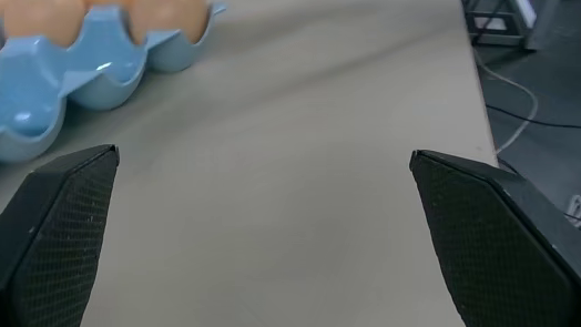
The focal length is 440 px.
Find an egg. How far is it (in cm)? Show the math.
Pixel: (47, 6)
Edges: (9, 1), (84, 16)
Size in pixels = √((84 - 9)² + (16 - 1)²) = 76 px
Physical size ≈ 3.7 cm
Depth = focal length · physical size / size in pixels = 440 · 3.7 / 76 = 21.4 cm
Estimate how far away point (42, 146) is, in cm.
19.4
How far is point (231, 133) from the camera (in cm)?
21.5
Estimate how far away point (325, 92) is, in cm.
23.4
